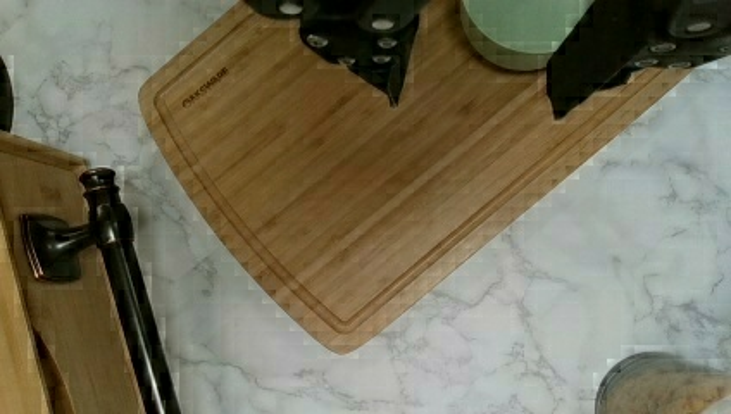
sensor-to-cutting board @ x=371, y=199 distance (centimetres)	44.1
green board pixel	not in the image
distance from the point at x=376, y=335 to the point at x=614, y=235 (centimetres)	21.2
